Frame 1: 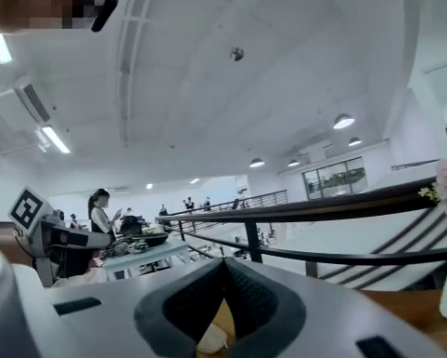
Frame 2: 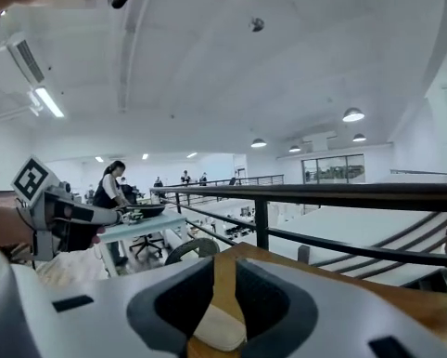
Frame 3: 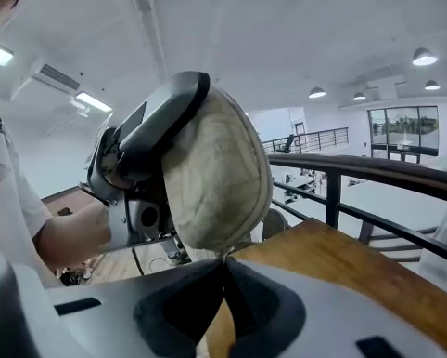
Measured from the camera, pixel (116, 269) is five feet away.
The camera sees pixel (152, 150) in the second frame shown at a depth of twelve feet.
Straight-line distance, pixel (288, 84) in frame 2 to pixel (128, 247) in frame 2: sixteen feet.
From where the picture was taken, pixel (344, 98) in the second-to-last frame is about ten feet away.
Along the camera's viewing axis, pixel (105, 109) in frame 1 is seven feet out.
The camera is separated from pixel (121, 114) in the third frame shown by eleven feet.
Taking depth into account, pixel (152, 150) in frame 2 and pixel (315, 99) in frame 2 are sixteen feet apart.
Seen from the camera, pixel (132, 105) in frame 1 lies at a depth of eight feet.
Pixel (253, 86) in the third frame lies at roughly twelve feet from the camera.
